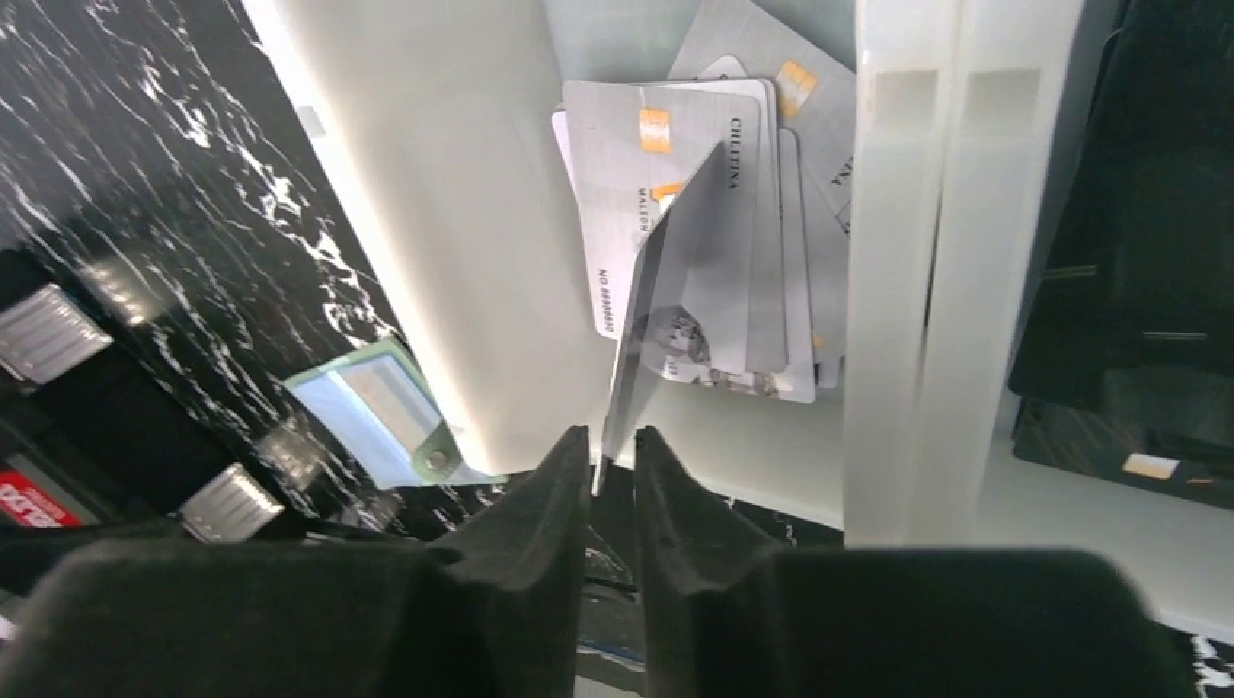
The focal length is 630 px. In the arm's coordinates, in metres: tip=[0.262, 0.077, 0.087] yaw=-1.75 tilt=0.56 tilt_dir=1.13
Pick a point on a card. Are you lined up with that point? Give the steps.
Card: pixel (645, 130)
Where the gripper would land: (708, 310)
Offset right in the image ≈ -0.022 m
Offset up in the image ≈ 0.050 m
Image right, in the arm's axes = (cos(yaw), sin(yaw)) = (cos(-1.75), sin(-1.75)) = (-0.178, -0.984)
Image up, in the arm's axes = (-sin(yaw), cos(yaw)) = (0.984, -0.178)
Move = offset right × image right + offset up × image up = -0.022 × (-0.178, -0.984) + 0.050 × (0.984, -0.178) = (0.053, 0.013) m
Target = tip + move = (0.262, 0.077) + (0.053, 0.013) = (0.315, 0.090) m
Distance to move = √(0.053² + 0.013²) = 0.055 m
Lined up (within 0.02 m)? 0.055 ≥ 0.02, so no
